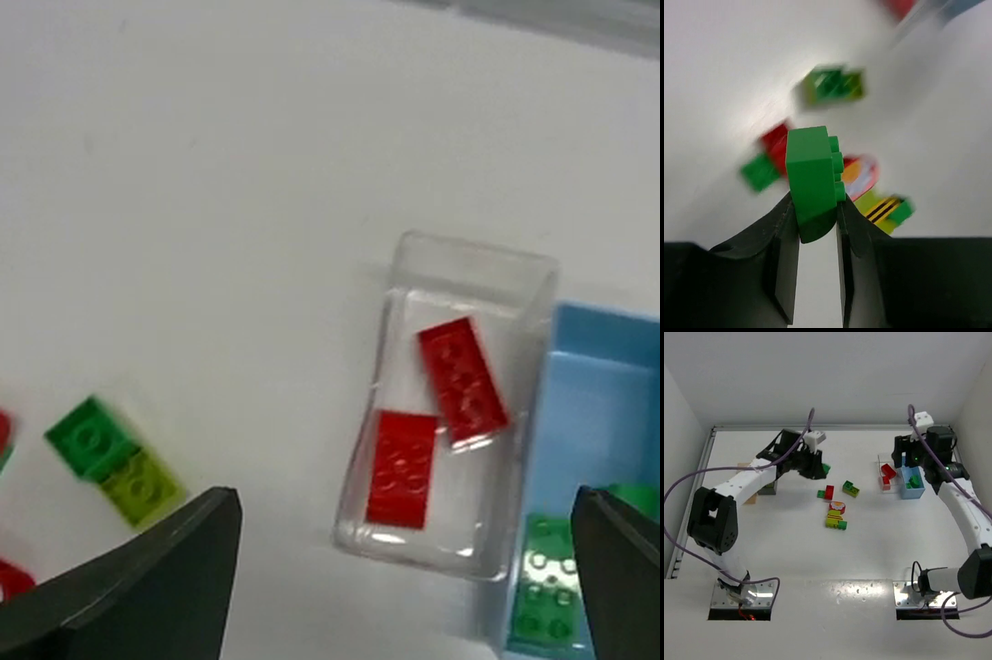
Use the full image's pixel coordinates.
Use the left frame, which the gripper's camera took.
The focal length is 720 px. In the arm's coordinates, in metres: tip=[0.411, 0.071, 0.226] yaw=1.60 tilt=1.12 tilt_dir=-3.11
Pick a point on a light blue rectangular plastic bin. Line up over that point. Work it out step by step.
Light blue rectangular plastic bin: pixel (624, 354)
Where the gripper would land: (413, 555)
Gap right in the image ~ 0.117 m
Gap up in the image ~ 0.107 m
Image right, in the arm's axes = (cos(yaw), sin(yaw)) = (cos(1.60), sin(1.60)) = (-0.029, 1.000)
Image up, in the arm's axes = (-sin(yaw), cos(yaw)) = (-1.000, -0.029)
Move = gap right * image right + gap up * image up = 0.117 * (-0.029, 1.000) + 0.107 * (-1.000, -0.029) = (-0.110, 0.114) m
New position = tip + move = (0.411, 0.071) + (-0.110, 0.114) = (0.301, 0.185) m
Length of the move = sqrt((-0.110)**2 + 0.114**2) = 0.158 m
Lined up before the move (within 0.02 m)? 0.158 >= 0.02, so no
